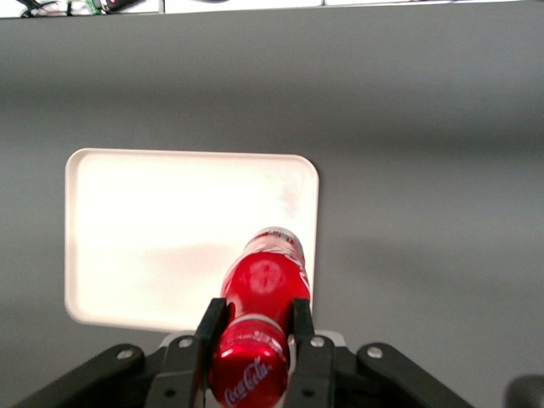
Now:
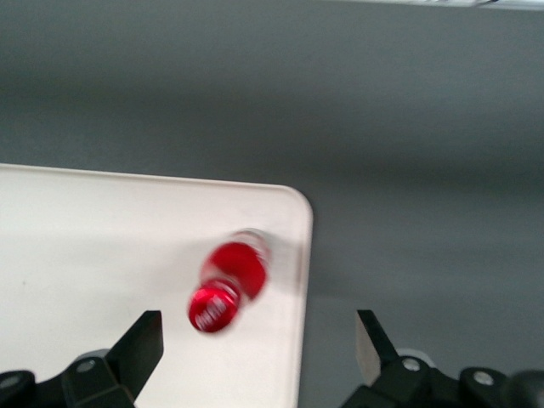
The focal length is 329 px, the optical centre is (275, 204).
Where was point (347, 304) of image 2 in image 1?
[350, 247]
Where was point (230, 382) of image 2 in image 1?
hidden
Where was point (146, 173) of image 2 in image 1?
[195, 151]
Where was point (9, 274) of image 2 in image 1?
[101, 227]
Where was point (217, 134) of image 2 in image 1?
[246, 119]
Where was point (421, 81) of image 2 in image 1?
[407, 67]
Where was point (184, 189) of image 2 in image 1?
[223, 161]
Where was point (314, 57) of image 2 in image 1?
[319, 54]
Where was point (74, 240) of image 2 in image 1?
[145, 202]
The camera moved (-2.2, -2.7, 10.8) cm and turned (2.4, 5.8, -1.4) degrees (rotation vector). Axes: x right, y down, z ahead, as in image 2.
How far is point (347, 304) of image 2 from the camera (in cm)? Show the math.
Match in image 1: (350, 247)
Lens distortion: small
Without the rotation = (350, 247) rotated by (-2.4, -5.8, 1.4) degrees = (315, 262)
Shift in y = 262 − 304 = -42 px
Pixels from centre = 262 − 204 = 58 px
Depth = (focal length × move down − pixels from centre × move ahead) / shift = (329 × (-2.7) − 58 × 10.8) / (-42) = (-888.3 − 626.4) / (-42) = -1514.7 / (-42) = 36.1 cm
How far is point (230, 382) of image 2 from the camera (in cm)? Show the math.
Match in image 1: hidden, so can't triangulate
Depth ≈ 35.4 cm
